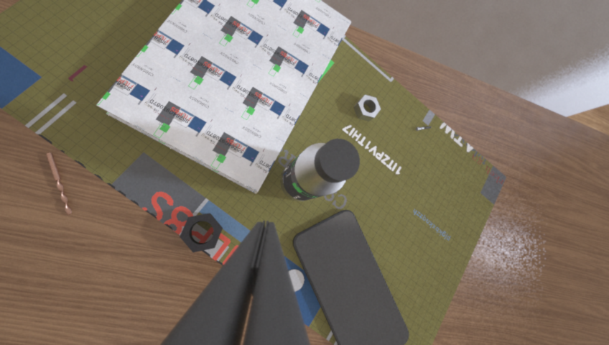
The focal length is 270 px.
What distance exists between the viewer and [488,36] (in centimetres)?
66.5

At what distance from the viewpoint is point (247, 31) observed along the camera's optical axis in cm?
28.8

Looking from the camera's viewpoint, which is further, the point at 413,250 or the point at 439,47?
the point at 439,47

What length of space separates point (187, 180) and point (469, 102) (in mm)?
383

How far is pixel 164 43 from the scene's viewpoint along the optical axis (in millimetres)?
263

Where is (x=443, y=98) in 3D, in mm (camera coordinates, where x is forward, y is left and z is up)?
(372, -191, 101)

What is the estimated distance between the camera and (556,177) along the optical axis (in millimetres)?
405

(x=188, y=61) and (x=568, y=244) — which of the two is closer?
(x=188, y=61)

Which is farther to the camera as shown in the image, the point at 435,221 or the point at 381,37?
the point at 381,37

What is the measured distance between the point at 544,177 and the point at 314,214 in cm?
35.8

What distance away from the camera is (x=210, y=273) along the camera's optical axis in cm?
25.9

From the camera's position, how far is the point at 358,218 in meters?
0.309

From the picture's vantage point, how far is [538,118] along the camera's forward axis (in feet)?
1.366

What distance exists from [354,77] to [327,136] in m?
0.089

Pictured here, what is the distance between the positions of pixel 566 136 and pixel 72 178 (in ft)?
2.127

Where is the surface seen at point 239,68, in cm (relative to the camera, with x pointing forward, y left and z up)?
(27.9, 6.7, 10.7)

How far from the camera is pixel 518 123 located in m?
0.403

